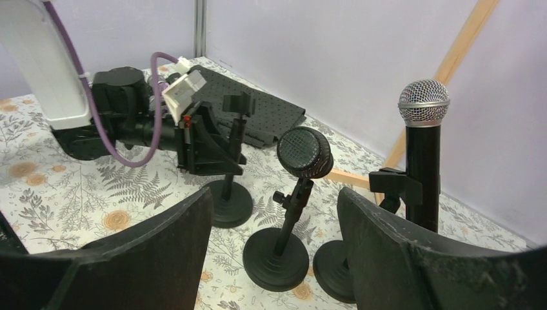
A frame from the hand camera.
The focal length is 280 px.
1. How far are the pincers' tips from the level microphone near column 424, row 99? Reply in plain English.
Around 0.220 meters, I'd say.
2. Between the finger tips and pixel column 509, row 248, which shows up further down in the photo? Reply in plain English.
In the photo, pixel column 509, row 248 appears further down.
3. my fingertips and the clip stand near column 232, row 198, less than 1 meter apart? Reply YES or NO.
YES
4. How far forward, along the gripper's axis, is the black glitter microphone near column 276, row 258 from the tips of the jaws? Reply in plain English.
Roughly 0.085 meters ahead of the tips.
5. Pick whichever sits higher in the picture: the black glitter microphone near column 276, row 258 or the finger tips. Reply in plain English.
In the picture, the finger tips appear higher than the black glitter microphone near column 276, row 258.
